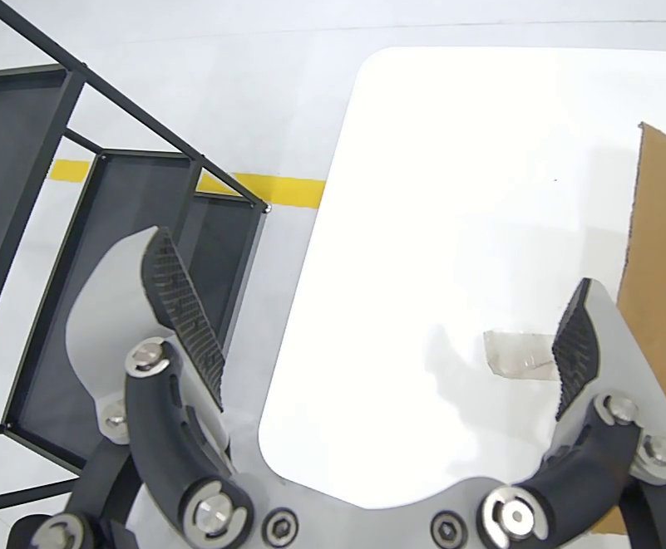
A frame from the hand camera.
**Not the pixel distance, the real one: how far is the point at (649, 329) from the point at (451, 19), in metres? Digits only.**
1.383

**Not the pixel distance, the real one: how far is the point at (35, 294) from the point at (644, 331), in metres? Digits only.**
1.940

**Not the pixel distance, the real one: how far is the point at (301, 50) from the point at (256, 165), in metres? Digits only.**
0.479

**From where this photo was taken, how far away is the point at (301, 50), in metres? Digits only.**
1.424

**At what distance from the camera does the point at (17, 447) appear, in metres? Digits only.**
1.441

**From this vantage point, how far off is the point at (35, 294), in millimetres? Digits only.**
1607

